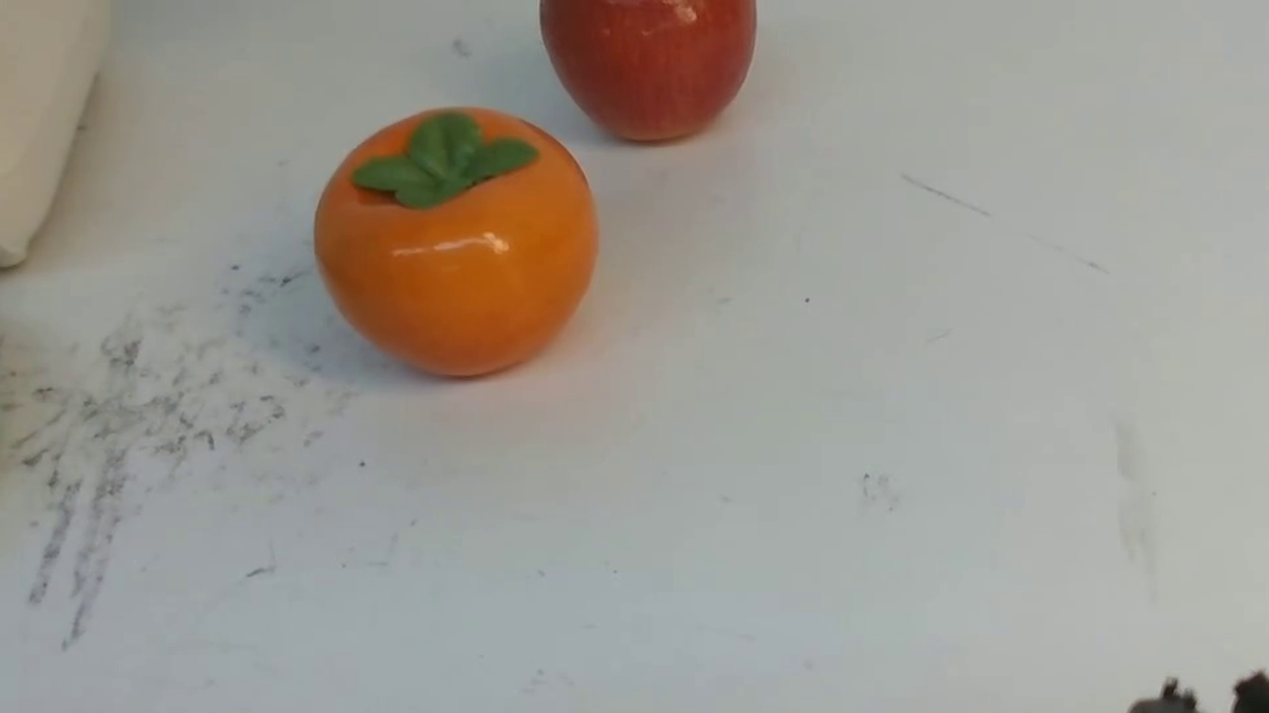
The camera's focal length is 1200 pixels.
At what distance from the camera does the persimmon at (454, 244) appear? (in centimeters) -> The depth is 33.3 cm.
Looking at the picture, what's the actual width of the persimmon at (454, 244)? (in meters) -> The persimmon at (454, 244): about 0.080 m.
